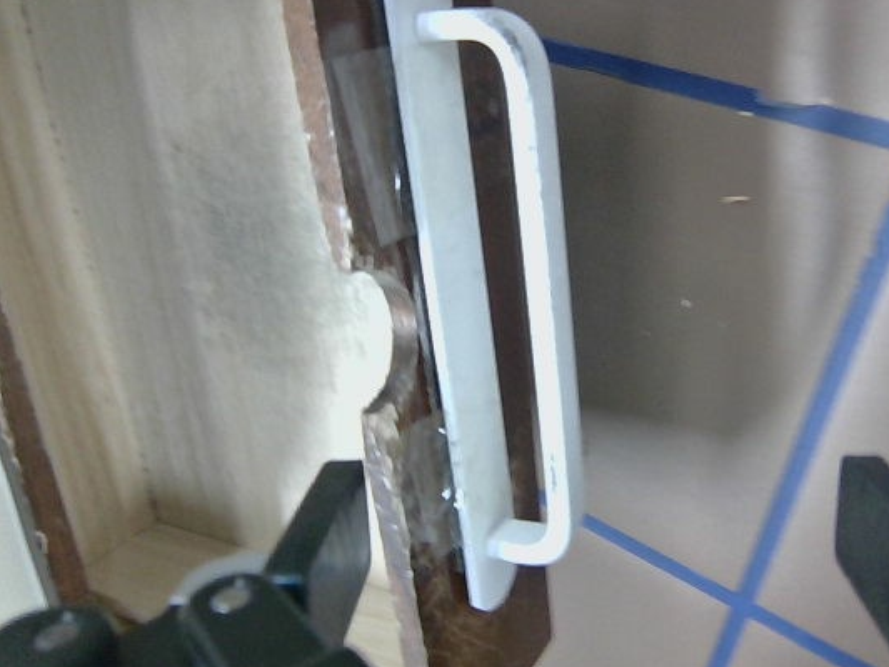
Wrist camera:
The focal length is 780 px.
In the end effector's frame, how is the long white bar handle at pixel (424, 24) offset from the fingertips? Shift 43 millimeters to the left, 94 millimeters up and 56 millimeters forward.
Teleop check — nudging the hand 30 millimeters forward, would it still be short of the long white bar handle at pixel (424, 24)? yep
